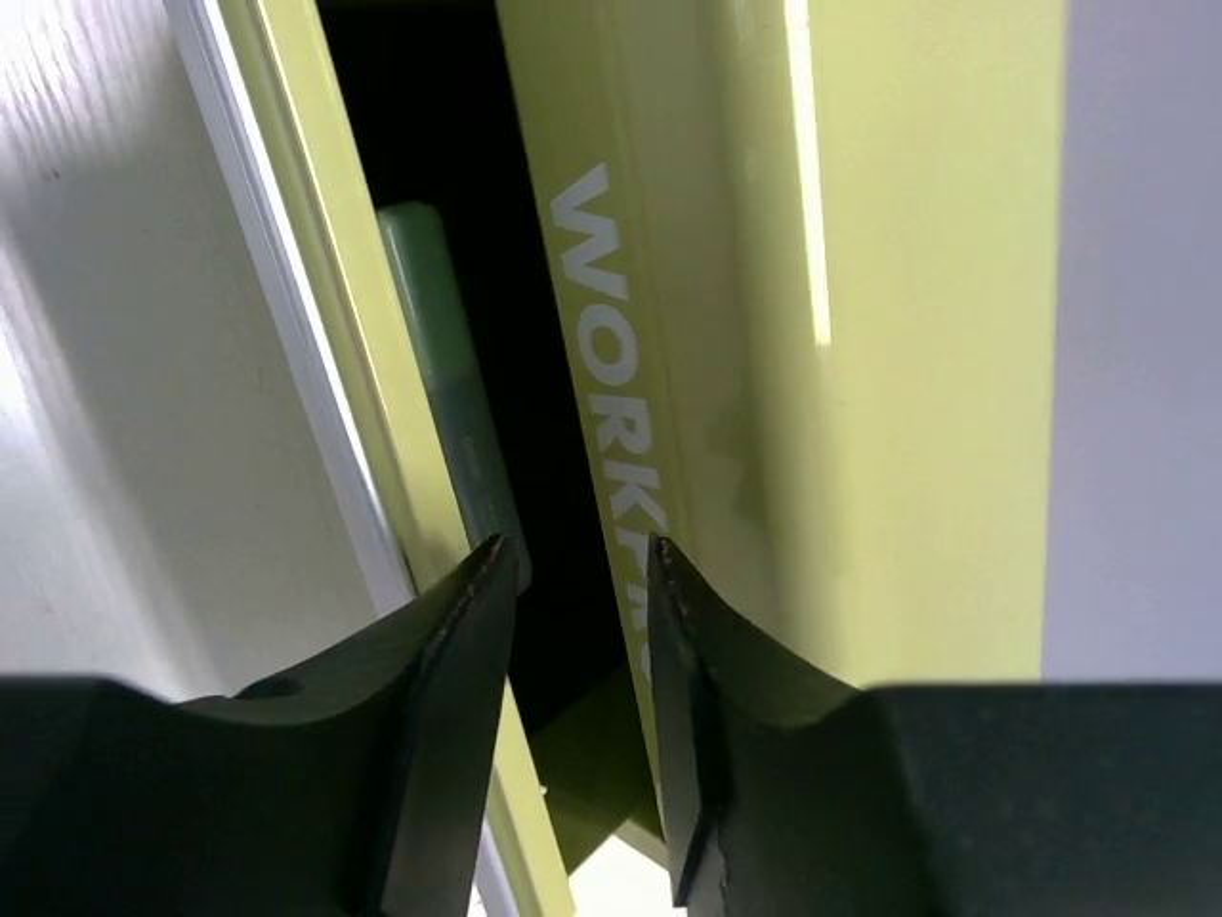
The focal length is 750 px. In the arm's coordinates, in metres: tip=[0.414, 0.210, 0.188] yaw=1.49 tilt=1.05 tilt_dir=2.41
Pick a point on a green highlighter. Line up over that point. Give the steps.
Green highlighter: pixel (413, 234)
Spot straight below the gripper: (253, 472)
Gap right in the image ≈ 0.003 m
Gap up in the image ≈ 0.070 m
Image right, in the arm's axes = (cos(yaw), sin(yaw)) = (cos(1.49), sin(1.49)) = (0.081, 0.997)
Image up, in the arm's axes = (-sin(yaw), cos(yaw)) = (-0.997, 0.081)
Move = gap right × image right + gap up × image up = 0.003 × (0.081, 0.997) + 0.070 × (-0.997, 0.081) = (-0.070, 0.009) m
Target = tip + move = (0.414, 0.210) + (-0.070, 0.009) = (0.344, 0.219) m
Distance to move = √((-0.070)² + 0.009²) = 0.071 m
Already lined up (within 0.02 m)? 0.071 ≥ 0.02, so no
